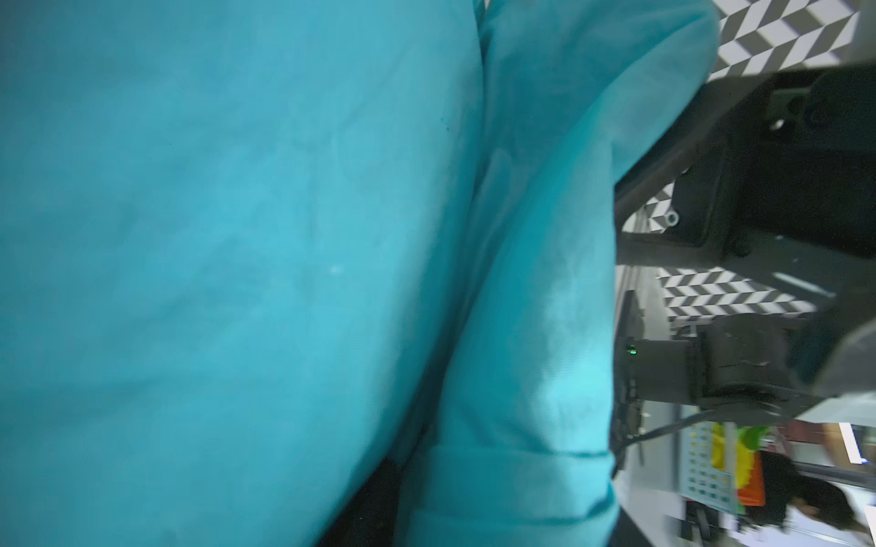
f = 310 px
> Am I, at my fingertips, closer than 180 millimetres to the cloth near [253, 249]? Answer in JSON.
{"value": true}
